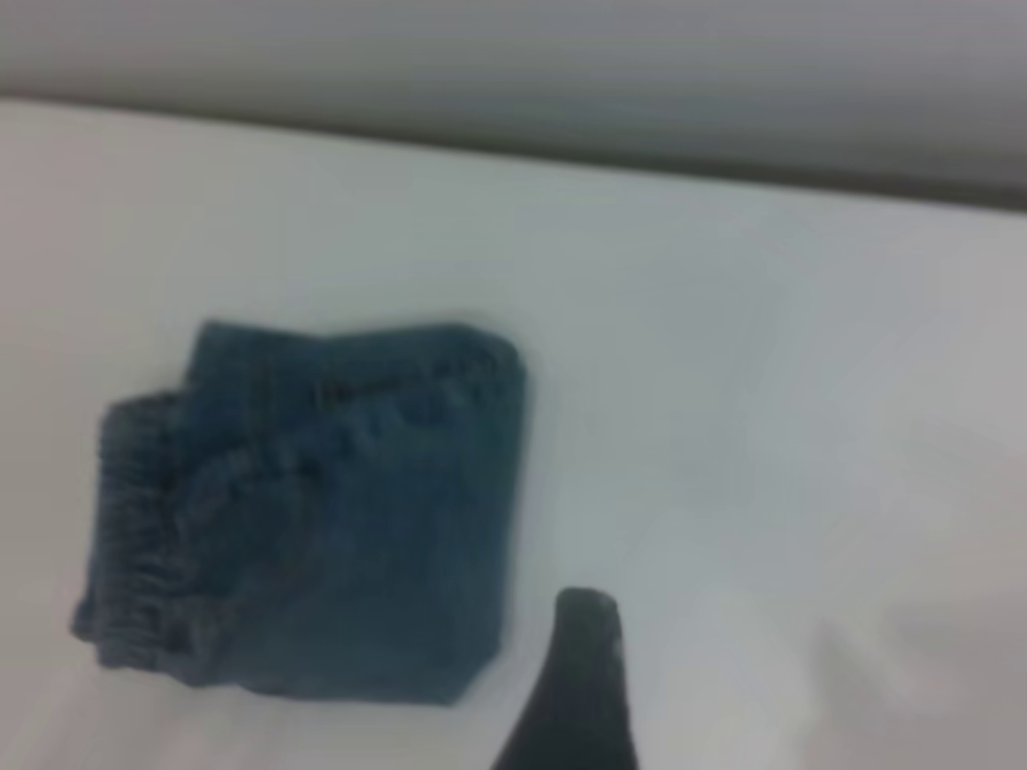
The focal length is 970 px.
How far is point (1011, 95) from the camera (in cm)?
53.5
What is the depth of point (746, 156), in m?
0.649
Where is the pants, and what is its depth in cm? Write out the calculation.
Position in the image: (323, 499)
Edges: (100, 482), (510, 525)
Apparent size = √((510 − 100)² + (525 − 482)²) = 412 px
True size ≈ 24.9 cm
Distance = focal length × true size ÷ apparent size = 970 × 24.9 ÷ 412 = 58.6 cm
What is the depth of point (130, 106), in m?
0.771
